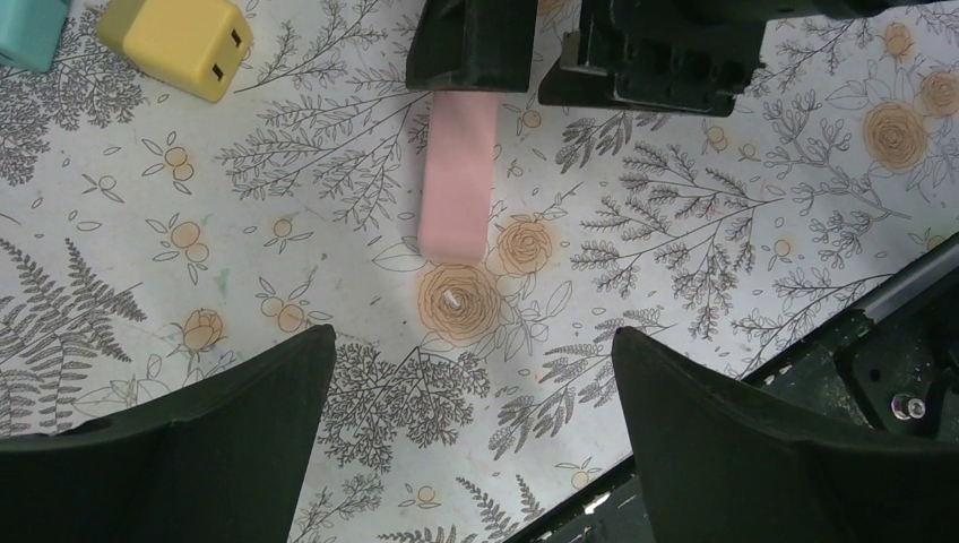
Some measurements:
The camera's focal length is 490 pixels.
To reach the teal plug seen at (31, 25), which way would the yellow plug seen at (184, 39) need to slide across the image, right or left?
Left.

In the direction the gripper is pointing, would moving 30 cm take the fingertips beyond the yellow plug seen at (184, 39)? (Y/N)
Y.

